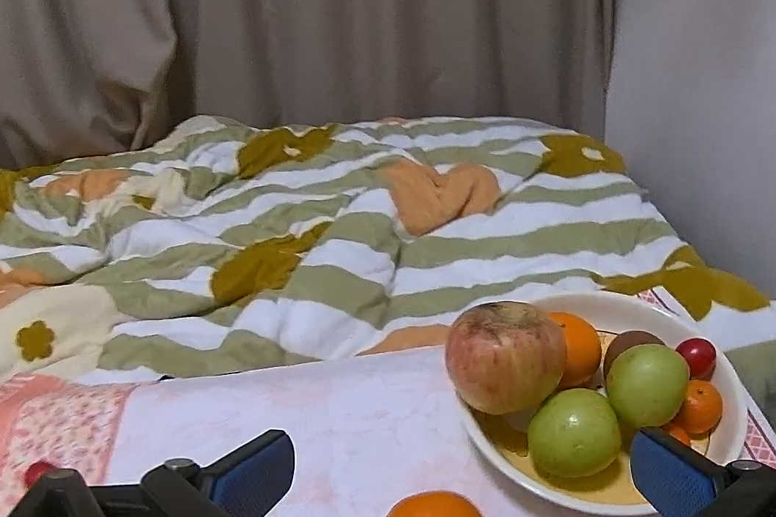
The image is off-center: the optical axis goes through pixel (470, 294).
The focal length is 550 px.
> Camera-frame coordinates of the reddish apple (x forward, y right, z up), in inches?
(11.7, 0.9, -1.0)
